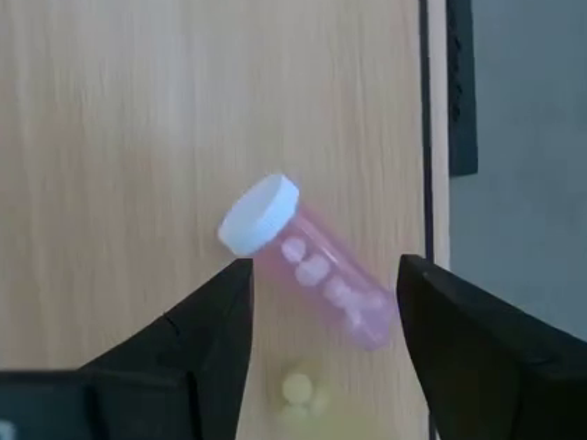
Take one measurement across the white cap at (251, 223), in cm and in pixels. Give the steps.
Real size ≈ 3.0 cm
Opposite edges: (227, 247), (293, 182)
Size in the image = √((293 − 227)² + (247 − 182)²) = 93 px
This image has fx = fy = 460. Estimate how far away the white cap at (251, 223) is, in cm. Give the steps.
Distance = focal length × real size ÷ size in the image = 460 × 3.0 ÷ 93 = 14.8 cm
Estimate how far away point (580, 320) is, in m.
1.483
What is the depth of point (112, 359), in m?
0.061
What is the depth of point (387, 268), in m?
0.169
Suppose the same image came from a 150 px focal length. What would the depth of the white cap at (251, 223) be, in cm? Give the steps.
Distance = focal length × real size ÷ size in the image = 150 × 3.0 ÷ 93 = 4.8 cm
